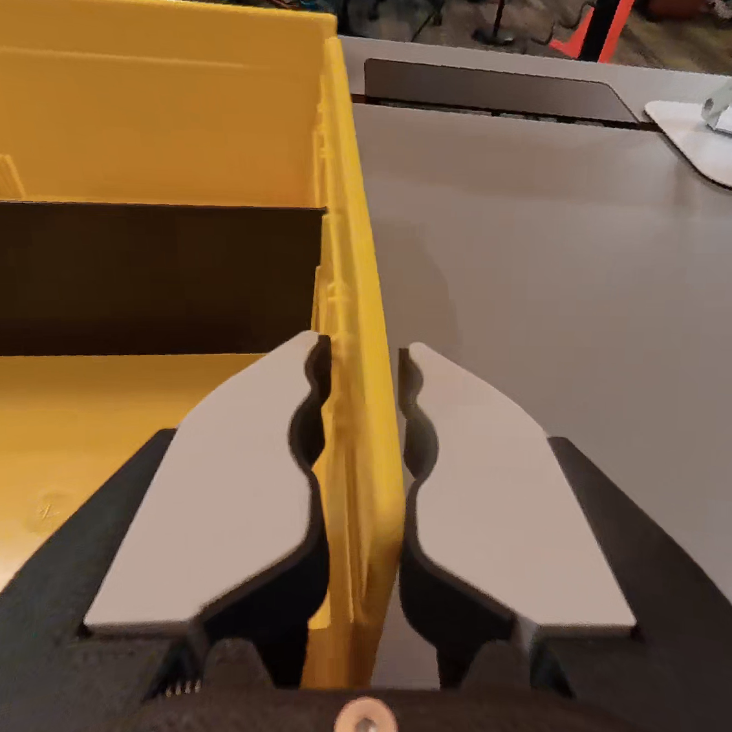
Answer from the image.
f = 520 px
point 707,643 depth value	60 mm.
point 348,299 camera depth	137 mm.
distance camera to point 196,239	192 mm.
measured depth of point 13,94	273 mm.
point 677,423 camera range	240 mm.
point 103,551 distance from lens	72 mm.
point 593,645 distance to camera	60 mm.
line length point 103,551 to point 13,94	296 mm.
